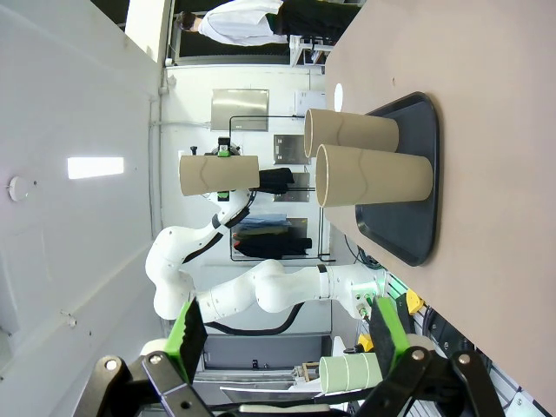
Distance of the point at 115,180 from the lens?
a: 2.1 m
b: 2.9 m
b
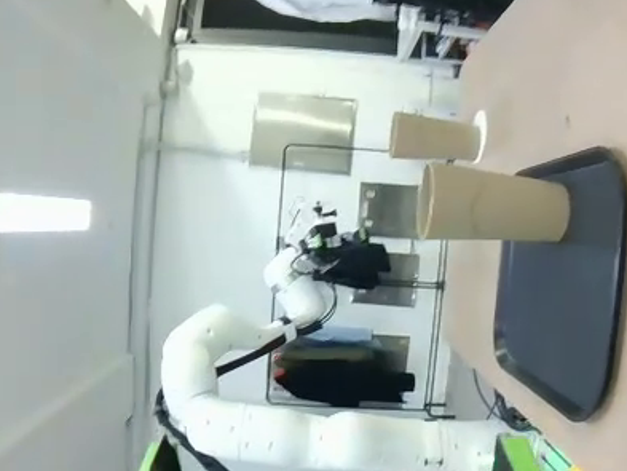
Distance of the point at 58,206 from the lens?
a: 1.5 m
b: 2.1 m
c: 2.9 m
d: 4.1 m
c
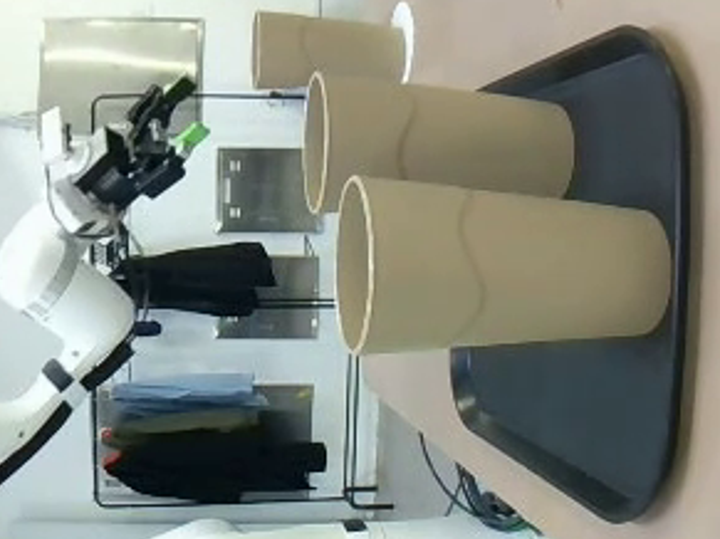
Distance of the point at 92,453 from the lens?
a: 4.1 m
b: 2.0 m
a
